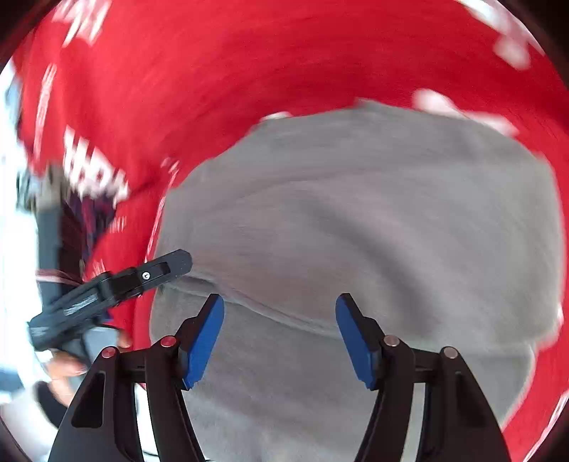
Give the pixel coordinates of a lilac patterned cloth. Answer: no lilac patterned cloth in view
Find a red blanket. Give the pixel, then the depth in centimeters. Answer: 213,70, 18 centimetres
